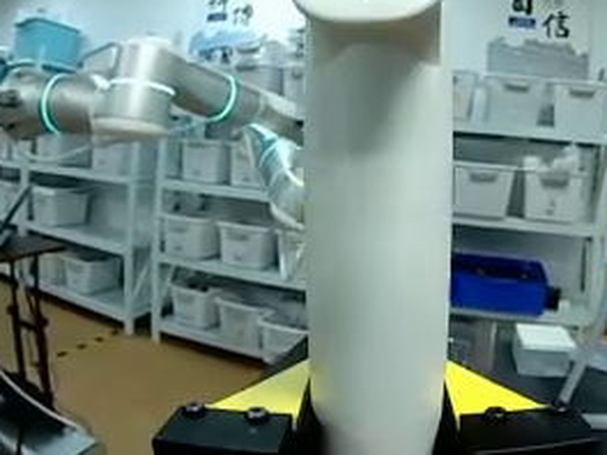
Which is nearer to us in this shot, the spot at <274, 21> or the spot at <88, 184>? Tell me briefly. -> The spot at <274, 21>.
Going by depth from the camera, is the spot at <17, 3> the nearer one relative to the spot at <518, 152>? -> no
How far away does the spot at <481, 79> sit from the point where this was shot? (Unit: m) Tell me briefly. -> It's 2.13 m away.
